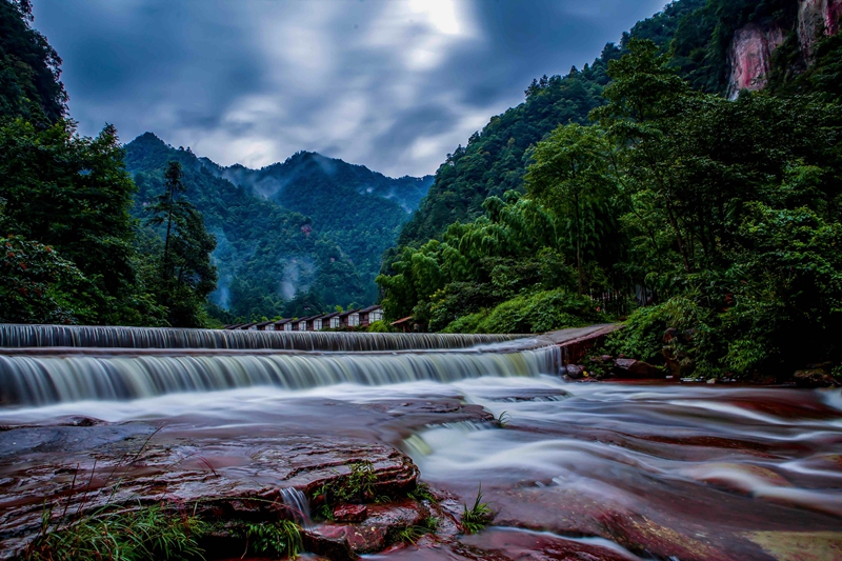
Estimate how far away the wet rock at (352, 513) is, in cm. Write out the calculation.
Endpoints: (333, 513), (367, 513)
Real size ≈ 17.8 cm
Size in the image = 367 - 333 = 34 px
Focal length ≈ 450 px
Distance from the camera = focal length · real size / size in the image = 450 · 17.8 / 34 = 235.6 cm
